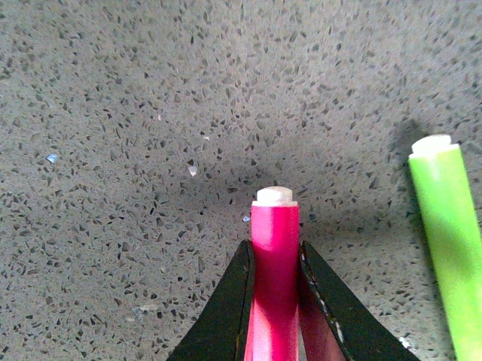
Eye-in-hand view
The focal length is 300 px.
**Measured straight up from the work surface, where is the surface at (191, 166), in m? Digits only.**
0.000

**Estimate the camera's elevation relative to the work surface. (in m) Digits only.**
0.107

